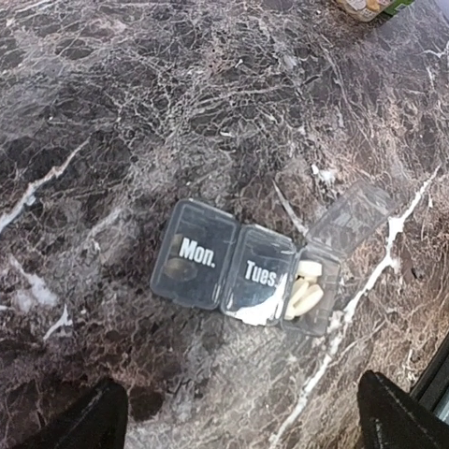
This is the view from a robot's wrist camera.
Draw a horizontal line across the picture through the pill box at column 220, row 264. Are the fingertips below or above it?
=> below
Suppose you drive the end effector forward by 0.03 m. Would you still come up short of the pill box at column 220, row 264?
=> yes
